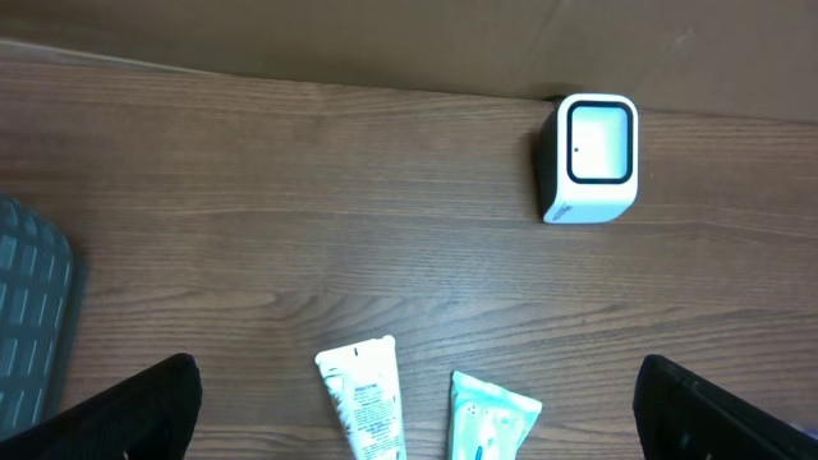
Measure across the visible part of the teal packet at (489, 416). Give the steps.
Real size ~ 8.2 cm
Endpoints: (451, 415), (535, 419)
Apparent size = sqrt((535 - 451)**2 + (419 - 415)**2) = 84 px
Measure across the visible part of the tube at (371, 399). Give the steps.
Real size ~ 6.0 cm
Endpoints: (333, 404), (399, 397)
Apparent size = sqrt((399 - 333)**2 + (404 - 397)**2) = 66 px
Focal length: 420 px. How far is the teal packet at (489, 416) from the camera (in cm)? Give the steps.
Distance = focal length * real size / apparent size = 420 * 8.2 / 84 = 41.0 cm
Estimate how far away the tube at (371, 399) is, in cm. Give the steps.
Distance = focal length * real size / apparent size = 420 * 6.0 / 66 = 38.2 cm
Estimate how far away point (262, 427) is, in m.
0.382
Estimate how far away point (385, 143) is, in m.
0.485
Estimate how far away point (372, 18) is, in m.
0.417
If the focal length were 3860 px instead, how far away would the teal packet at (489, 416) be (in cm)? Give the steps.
Distance = focal length * real size / apparent size = 3860 * 8.2 / 84 = 376.8 cm
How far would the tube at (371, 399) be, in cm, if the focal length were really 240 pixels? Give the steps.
Distance = focal length * real size / apparent size = 240 * 6.0 / 66 = 21.8 cm
